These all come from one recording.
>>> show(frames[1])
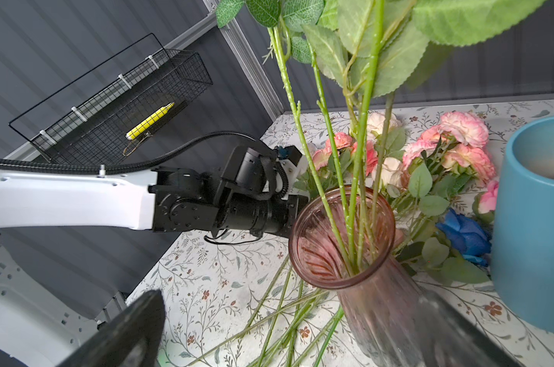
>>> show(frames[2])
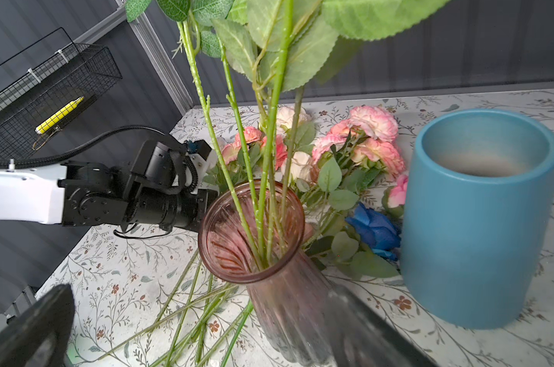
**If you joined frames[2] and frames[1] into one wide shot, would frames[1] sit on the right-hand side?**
no

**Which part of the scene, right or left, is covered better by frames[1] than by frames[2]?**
left

